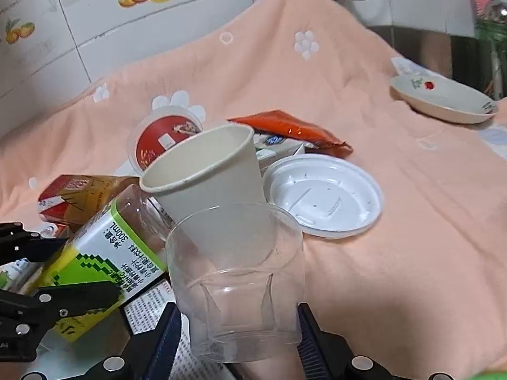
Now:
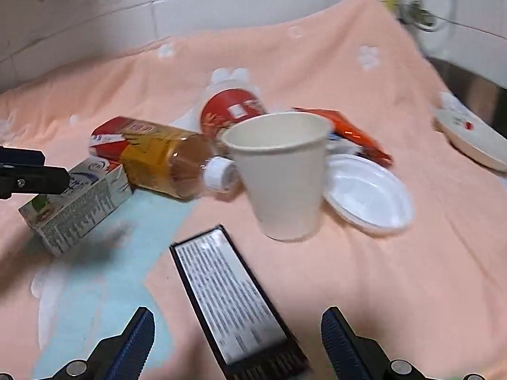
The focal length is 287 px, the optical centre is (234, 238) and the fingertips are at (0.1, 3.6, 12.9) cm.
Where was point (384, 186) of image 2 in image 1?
[344, 179]
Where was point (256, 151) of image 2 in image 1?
[170, 189]
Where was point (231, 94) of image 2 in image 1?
[163, 123]
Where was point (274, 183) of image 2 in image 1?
[202, 218]
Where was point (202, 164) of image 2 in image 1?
[138, 211]
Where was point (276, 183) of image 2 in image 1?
[205, 217]
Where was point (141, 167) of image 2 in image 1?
[82, 226]
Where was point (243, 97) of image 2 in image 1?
[174, 124]
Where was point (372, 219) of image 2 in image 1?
[335, 222]
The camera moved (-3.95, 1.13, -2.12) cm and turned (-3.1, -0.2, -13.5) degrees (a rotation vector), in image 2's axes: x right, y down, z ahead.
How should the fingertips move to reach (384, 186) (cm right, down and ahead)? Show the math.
In image 1: (344, 179)
Lens distortion: too large to triangulate
Depth ≈ 24.1 cm
Right of the camera ≈ 14.1 cm
Down from the camera ≈ -4.9 cm
From the fingertips = (right, down, depth) − fingertips = (14.1, -4.9, 24.1) − (0.1, 3.6, 12.9) = (14.0, -8.5, 11.2) cm
Would the fingertips close on that exact spot? no
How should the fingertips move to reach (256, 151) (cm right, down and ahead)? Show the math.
In image 1: (170, 189)
Lens distortion: small
Corrected for the turn = (170, 189) rotated by (3.1, 0.2, 13.5) degrees = (185, 159)
Shift in x = 185 − 256 = -71 px
Pixels from centre = 185 − 234 = -49 px
Depth = (focal length × move right − pixels from centre × move ahead) ÷ shift = (287 × (-3.95) − (-49) × (-2.12)) ÷ (-71) = (-1133.65 − 103.88) ÷ (-71) = -1237.53 ÷ (-71) = 17.4 cm
Right of the camera ≈ 1.4 cm
Down from the camera ≈ -5.4 cm
From the fingertips = (right, down, depth) − fingertips = (1.4, -5.4, 17.4) − (0.1, 3.6, 12.9) = (1.3, -9.0, 4.5) cm
Would the fingertips close on that exact spot? no
